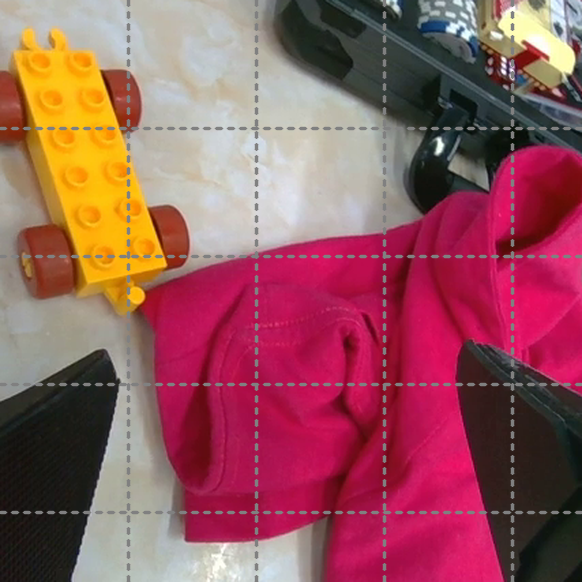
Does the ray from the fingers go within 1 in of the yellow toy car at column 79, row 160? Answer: Nope.
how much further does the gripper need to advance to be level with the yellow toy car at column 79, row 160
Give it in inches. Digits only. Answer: 3.7
